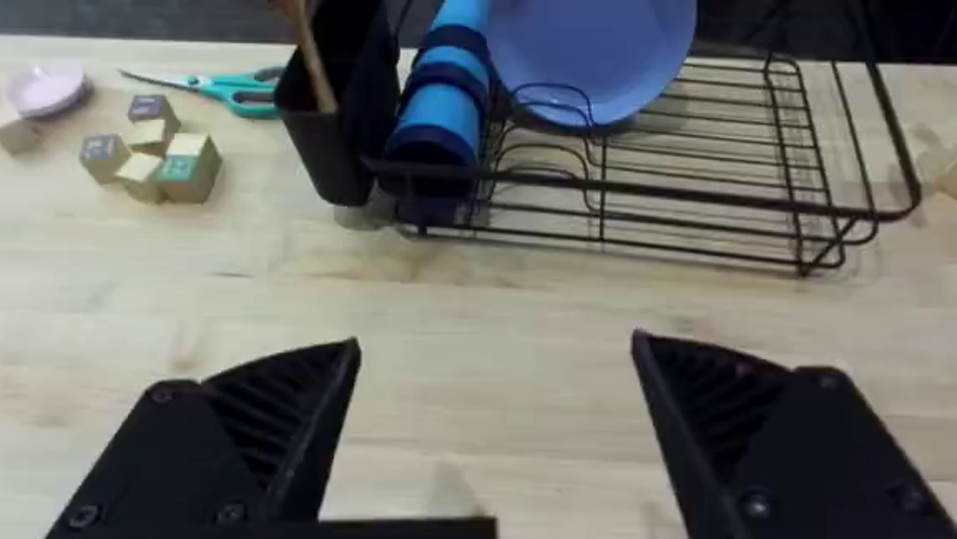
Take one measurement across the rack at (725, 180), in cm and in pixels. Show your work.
Actual size ≈ 34.0 cm
Opposite edges: (479, 239), (893, 107)
Size in the image = √((893 − 479)² + (239 − 107)²) = 435 px
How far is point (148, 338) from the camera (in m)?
0.470
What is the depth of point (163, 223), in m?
0.534
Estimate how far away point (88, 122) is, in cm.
61.1
